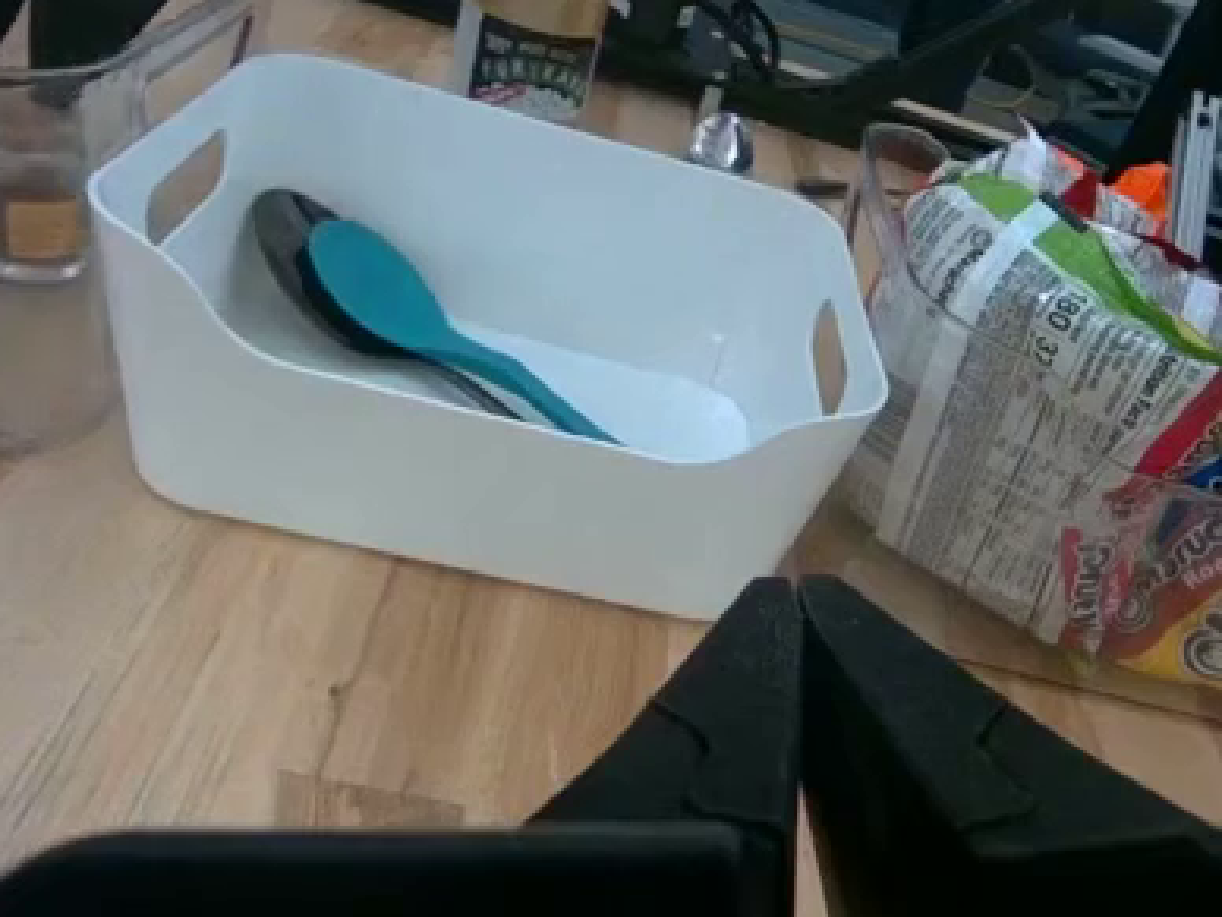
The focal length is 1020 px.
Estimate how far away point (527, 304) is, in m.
0.39
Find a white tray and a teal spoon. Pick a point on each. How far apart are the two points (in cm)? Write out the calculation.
White tray: pixel (647, 272), depth: about 37.7 cm
Teal spoon: pixel (360, 275), depth: about 34.5 cm
Gap in the image plane: about 9.5 cm
Depth gap = 37.7 - 34.5 = 3.2 cm
Straight-line distance = sqrt(gap in the image plane^2 + depth gap^2) = sqrt(9.5^2 + 3.2^2) = 10.0 cm
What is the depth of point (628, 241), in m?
0.37
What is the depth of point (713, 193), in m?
0.36
